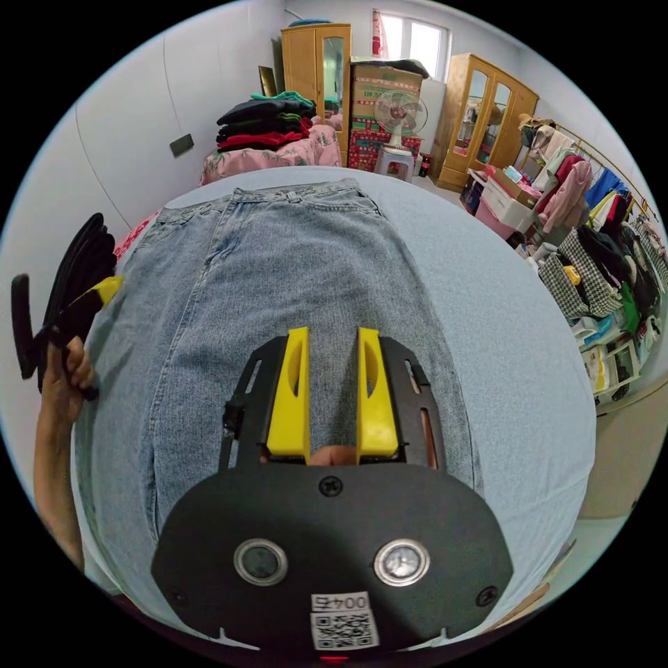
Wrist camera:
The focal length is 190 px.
Query: What's the depth to pixel 379,459? Reply in plain English.
Result: The distance from the camera to pixel 379,459 is 6.1 cm.
Query: From where the camera sits, does pixel 252,300 lie nearer than pixel 339,222? True or false?
Result: True.
Query: If I drew a straight line from pixel 242,248 to pixel 406,316, how long would it be? Reply in plain English.
Result: Going straight from pixel 242,248 to pixel 406,316 covers 20.9 cm.
Query: How far from pixel 379,459 is pixel 252,300? Reply in plain English.
Result: Taking depth into account, pixel 252,300 and pixel 379,459 are 18.4 cm apart.
Query: quick q: pixel 406,316 under 40 cm from the cam? True or false?
Result: True.
Query: Pixel 245,502 is how far from the camera? Reply in plain English.
Result: From the viewpoint of this photo, pixel 245,502 is 4.0 cm away.
Query: what is distance of pixel 242,248 to the camera
Reply in plain English.
Result: From where the picture was taken, pixel 242,248 is about 21.1 cm away.
Query: Pixel 396,385: more than 6 cm from the lens or not? True or false?
Result: True.
